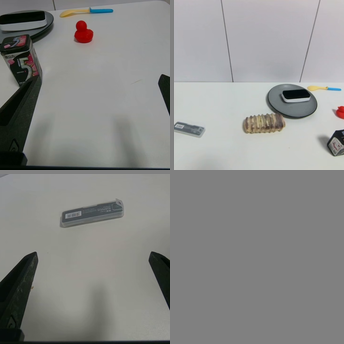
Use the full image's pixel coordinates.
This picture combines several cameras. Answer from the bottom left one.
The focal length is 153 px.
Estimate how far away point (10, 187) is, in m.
0.460
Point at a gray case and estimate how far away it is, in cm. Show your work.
Pixel: (92, 212)
Endpoints: (60, 218), (123, 207)
Span in pixels = sqrt((123 - 60)^2 + (218 - 207)^2) = 64 px
Actual span: about 12.8 cm
Distance = focal length * actual span / span in pixels = 153 * 12.8 / 64 = 30.6 cm
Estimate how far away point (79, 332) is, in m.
0.221
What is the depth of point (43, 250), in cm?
30.9
